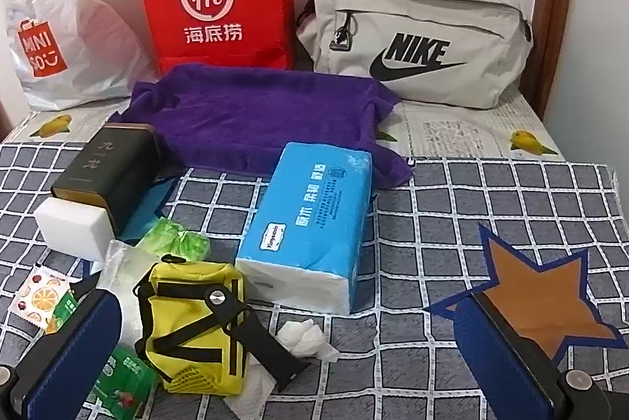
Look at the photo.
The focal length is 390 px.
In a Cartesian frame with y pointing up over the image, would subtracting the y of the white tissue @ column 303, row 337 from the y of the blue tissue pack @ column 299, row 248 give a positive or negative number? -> positive
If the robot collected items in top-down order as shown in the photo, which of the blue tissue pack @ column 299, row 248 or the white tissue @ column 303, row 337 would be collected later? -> the white tissue
